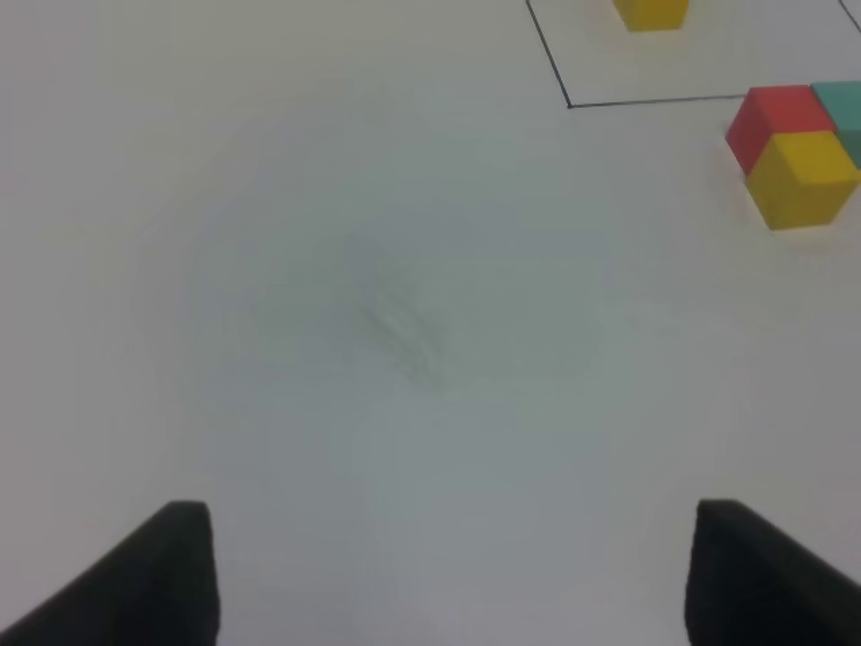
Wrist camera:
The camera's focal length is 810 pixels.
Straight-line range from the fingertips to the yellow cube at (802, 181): 14.3 in.
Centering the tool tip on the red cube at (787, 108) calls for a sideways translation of 7.3 in to the right.
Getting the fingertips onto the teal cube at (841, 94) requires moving 8.6 in to the right, 0.7 in up and 14.0 in forward.
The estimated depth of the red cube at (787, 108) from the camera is 17.4 in.
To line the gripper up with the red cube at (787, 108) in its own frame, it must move 0.4 in up.
